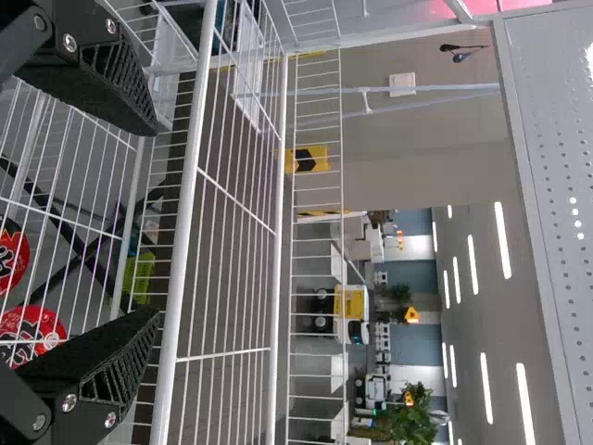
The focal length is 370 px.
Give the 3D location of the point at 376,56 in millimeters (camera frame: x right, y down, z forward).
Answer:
(381, -826, 1822)

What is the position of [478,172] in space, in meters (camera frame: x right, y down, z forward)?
(0.875, -0.234, 1.788)

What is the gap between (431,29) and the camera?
594mm

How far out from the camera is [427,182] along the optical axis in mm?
1913

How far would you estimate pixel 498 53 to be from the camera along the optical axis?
552 mm

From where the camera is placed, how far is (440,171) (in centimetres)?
180.1

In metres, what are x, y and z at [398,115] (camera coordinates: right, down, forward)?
(0.453, -0.485, 1.681)

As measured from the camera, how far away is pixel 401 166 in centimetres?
175.5

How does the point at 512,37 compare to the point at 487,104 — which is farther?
the point at 487,104

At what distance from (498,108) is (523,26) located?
1145 mm

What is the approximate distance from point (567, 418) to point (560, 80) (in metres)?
0.44

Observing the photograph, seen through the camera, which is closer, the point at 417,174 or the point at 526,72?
the point at 526,72

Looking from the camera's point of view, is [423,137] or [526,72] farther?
[423,137]

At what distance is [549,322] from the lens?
0.43 metres

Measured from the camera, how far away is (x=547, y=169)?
0.49m

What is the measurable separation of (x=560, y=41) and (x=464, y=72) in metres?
1.26

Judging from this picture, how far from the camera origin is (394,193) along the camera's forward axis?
6.822 ft

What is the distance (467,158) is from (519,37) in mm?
1189

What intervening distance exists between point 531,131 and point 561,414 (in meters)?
0.36

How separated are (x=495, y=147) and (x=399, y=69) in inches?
22.94

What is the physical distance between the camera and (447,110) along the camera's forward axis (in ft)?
5.33
